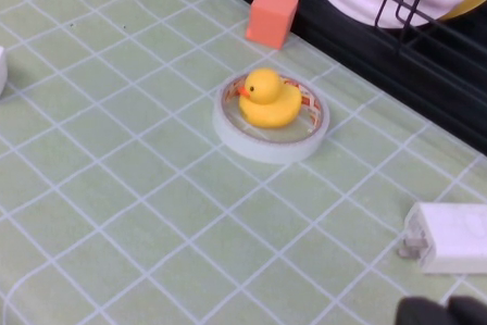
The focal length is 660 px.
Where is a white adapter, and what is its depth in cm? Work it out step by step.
Position in the image: (456, 236)
Opposite edges: (452, 273), (454, 203)
Span in pixels = √((454 - 452)² + (273 - 203)²) = 70 px
Physical span ≈ 4.8 cm
Depth = focal length × physical span / span in pixels = 660 × 4.8 / 70 = 45.3 cm
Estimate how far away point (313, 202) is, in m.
0.480
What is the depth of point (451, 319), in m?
0.105
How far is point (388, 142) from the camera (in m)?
0.527
